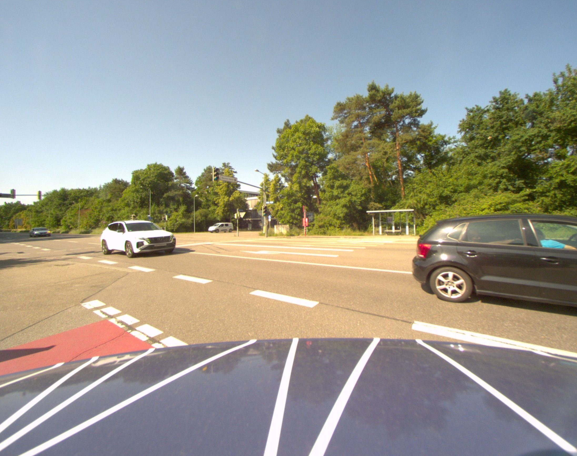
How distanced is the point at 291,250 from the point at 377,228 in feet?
61.3

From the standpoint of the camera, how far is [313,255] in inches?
390

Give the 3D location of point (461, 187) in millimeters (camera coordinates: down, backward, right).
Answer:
(-3808, -21864, 16248)

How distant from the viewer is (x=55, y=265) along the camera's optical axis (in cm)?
1038

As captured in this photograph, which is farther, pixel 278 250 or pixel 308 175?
pixel 308 175

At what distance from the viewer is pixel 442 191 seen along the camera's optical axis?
21789mm

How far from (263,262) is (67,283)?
565 centimetres

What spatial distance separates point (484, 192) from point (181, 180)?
5506 cm

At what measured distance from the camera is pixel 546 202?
19968 millimetres

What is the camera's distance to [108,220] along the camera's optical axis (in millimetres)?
61610

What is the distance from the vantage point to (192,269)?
8115mm

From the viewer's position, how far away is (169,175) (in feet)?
187

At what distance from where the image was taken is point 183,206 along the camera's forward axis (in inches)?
1939

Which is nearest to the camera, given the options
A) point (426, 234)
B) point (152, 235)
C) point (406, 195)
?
point (426, 234)

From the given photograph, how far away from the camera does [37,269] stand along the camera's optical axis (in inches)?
371

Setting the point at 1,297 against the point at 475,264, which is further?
the point at 1,297

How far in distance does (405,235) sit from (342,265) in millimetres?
3486

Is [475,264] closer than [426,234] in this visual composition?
Yes

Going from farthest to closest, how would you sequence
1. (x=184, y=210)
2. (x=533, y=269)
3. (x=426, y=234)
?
(x=184, y=210)
(x=426, y=234)
(x=533, y=269)

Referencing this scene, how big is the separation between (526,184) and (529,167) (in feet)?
5.50

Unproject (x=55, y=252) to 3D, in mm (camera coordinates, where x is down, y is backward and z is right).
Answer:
(1463, -15077, -14077)

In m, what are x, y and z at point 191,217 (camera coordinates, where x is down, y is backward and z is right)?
(-2.50, -54.09, -21.59)

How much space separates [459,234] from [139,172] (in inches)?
2494
